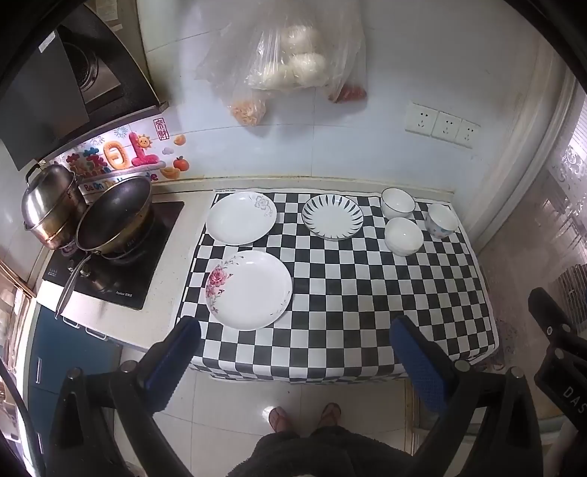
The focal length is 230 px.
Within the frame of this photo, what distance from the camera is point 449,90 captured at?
0.43 m

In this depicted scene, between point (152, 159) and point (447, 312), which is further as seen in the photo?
point (152, 159)

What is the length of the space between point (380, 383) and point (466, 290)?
33.87 inches

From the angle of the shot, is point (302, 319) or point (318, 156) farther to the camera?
point (318, 156)

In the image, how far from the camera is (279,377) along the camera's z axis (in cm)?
45.0

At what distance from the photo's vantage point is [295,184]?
2.544ft

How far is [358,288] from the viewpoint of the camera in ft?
1.82

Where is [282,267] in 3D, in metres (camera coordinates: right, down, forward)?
(-0.028, 0.072, 0.567)

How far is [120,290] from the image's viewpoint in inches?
21.38

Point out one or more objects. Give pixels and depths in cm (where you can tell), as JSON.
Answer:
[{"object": "blue-striped plate", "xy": [332, 217], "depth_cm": 70.3}, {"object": "dark-rimmed white bowl", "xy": [398, 204], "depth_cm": 70.9}, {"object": "grey flower", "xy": [242, 217], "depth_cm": 70.8}, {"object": "steel pot", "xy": [50, 206]}, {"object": "dark wok", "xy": [115, 220], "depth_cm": 64.5}, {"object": "dotted bowl", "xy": [441, 221], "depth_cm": 64.7}]

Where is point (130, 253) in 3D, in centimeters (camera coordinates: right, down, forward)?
(-51.0, 4.1, 58.4)

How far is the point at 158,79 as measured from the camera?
1.493ft

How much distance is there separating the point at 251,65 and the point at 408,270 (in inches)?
25.15

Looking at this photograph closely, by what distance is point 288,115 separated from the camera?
23.00 inches

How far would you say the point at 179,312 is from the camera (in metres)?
0.52

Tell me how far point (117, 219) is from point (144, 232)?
19.7 centimetres

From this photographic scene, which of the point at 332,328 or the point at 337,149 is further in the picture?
the point at 337,149

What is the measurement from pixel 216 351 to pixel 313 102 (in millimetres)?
677
